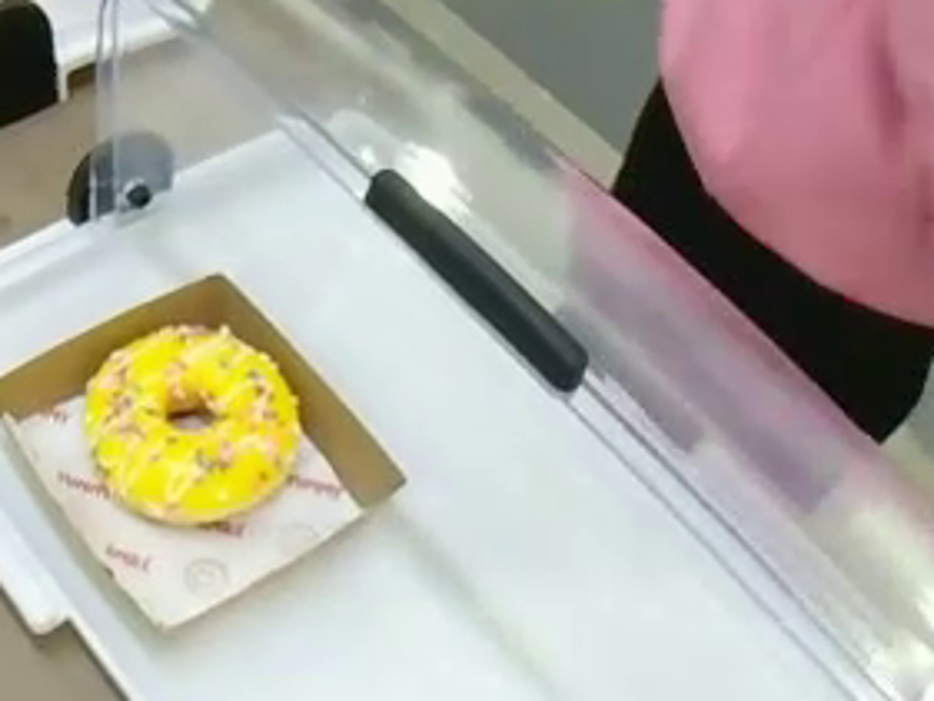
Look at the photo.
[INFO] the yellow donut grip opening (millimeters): 92
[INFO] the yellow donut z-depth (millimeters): 500
